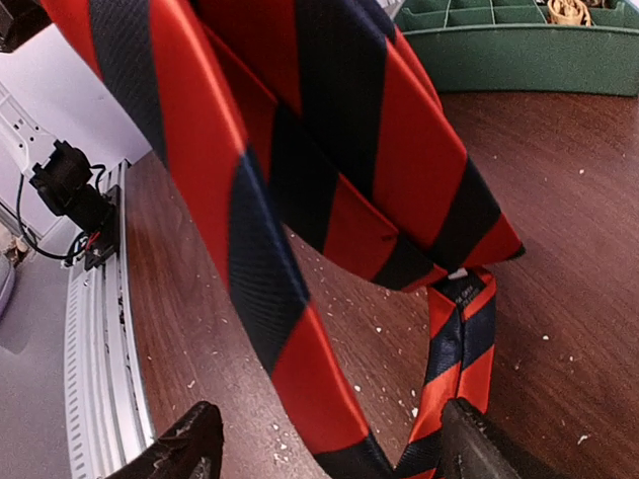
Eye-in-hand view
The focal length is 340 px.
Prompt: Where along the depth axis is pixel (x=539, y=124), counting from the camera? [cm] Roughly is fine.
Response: Its depth is about 27cm.

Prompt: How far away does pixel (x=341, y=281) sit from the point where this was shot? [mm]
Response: Roughly 257mm.

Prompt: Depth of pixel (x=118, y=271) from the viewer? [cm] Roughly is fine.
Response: It's 39cm away.

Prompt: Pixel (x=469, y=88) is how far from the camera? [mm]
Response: The depth is 333mm.

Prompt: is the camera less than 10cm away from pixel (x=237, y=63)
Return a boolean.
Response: true

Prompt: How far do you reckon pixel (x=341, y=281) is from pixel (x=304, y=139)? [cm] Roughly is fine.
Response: That's roughly 19cm.

